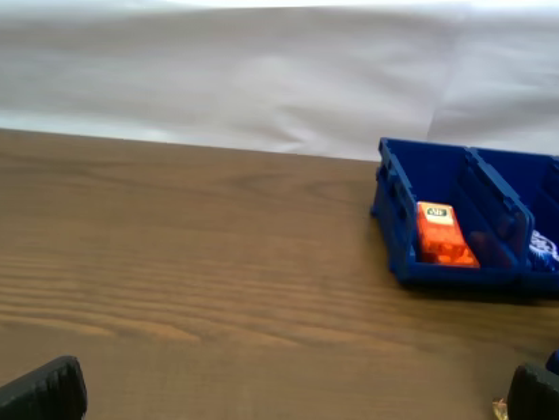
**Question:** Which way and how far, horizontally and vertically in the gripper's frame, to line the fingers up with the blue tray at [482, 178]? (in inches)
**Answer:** 6.7 inches right and 3.1 inches down

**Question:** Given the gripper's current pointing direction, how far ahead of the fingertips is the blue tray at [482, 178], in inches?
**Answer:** 13.8 inches

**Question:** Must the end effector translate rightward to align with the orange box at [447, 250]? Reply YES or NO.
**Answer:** YES

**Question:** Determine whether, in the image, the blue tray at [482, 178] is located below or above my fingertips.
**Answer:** above

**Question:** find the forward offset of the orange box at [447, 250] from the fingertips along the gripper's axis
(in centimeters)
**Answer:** 27.7 centimeters

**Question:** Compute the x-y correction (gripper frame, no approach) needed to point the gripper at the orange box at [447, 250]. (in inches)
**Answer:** 4.9 inches right and 4.7 inches down

